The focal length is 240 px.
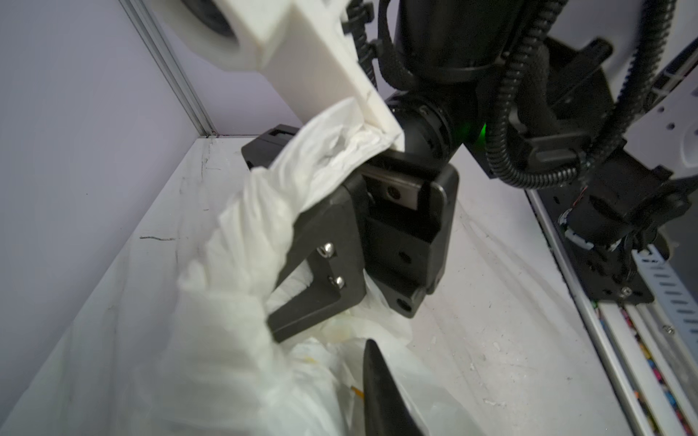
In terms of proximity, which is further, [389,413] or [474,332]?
[474,332]

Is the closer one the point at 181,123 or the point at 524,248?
the point at 524,248

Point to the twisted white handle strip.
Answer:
[264,211]

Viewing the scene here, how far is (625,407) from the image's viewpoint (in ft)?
0.860

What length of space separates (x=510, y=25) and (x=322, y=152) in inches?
3.81

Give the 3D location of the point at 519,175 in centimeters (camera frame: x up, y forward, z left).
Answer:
(2.0, 13.1, -9.5)

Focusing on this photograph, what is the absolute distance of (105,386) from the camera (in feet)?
1.017

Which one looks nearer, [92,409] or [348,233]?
[348,233]

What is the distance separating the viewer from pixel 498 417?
26.1 cm

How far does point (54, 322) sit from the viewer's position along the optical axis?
1.181 feet

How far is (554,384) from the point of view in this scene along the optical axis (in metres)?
0.274

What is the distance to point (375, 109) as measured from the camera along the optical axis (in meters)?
0.082

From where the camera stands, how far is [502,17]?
9.7cm

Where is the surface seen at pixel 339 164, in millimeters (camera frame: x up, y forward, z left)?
(15, 77, 1)

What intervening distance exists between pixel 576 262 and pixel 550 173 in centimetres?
31.5

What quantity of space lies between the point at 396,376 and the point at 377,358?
3.89 inches

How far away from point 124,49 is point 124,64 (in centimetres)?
2.6

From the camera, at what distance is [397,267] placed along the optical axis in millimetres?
108
